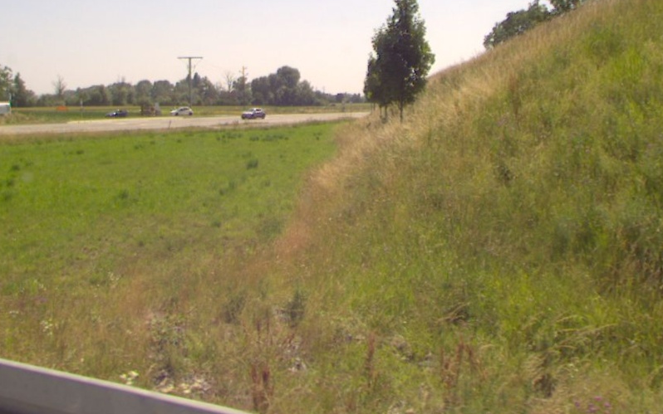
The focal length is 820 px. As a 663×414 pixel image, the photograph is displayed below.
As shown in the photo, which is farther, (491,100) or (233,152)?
(233,152)

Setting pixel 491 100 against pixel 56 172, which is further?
pixel 56 172

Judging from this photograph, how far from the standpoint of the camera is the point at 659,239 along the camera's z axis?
9935 mm

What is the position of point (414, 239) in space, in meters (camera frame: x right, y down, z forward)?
(1.42, 0.52, 14.45)

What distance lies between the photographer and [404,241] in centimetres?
1470

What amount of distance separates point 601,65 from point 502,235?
572 centimetres

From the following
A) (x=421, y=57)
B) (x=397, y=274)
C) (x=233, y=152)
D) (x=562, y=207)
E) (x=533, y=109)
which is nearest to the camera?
(x=562, y=207)

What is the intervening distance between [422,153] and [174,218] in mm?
10325

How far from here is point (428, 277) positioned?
12.7 m

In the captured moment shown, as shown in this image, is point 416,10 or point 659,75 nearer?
point 659,75

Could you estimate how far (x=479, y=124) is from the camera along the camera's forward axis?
17771 millimetres

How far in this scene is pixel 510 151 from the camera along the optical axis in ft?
48.9

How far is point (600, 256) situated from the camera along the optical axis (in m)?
10.7

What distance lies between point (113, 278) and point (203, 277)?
9.10ft

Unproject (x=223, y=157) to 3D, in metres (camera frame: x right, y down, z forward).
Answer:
(-6.89, -3.02, 51.18)

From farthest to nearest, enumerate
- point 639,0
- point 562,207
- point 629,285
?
point 639,0
point 562,207
point 629,285

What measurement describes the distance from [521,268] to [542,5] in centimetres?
6622

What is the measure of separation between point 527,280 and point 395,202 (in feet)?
21.1

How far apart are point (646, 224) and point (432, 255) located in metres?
3.16

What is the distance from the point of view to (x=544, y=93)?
17166 mm

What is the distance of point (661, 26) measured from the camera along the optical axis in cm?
1597

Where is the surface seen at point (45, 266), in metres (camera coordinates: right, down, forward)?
(-6.48, 1.30, 18.24)

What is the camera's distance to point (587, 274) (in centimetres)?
1043
